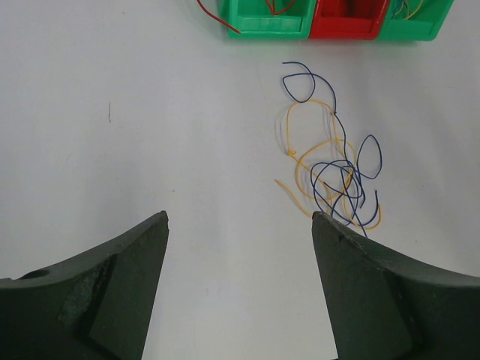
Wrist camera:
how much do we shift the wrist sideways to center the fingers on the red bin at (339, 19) 5.7 in right.
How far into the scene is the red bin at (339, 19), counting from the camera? Approx. 16.6 in.
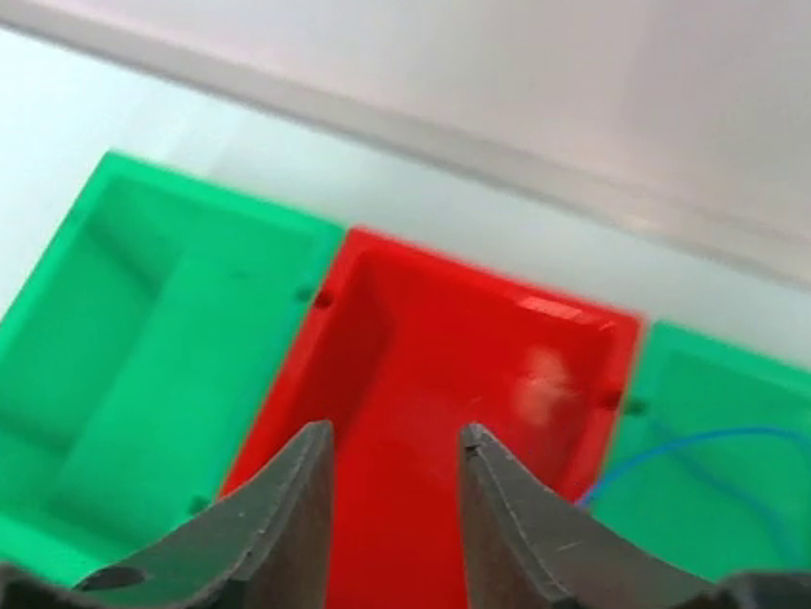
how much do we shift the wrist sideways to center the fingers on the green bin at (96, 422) 5.8 in left.
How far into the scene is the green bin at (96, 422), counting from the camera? Approx. 14.3 in.
